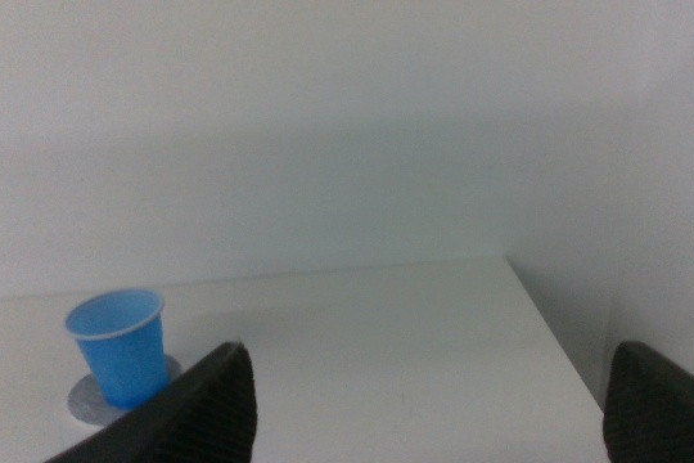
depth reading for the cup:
427 mm
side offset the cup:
left by 212 mm
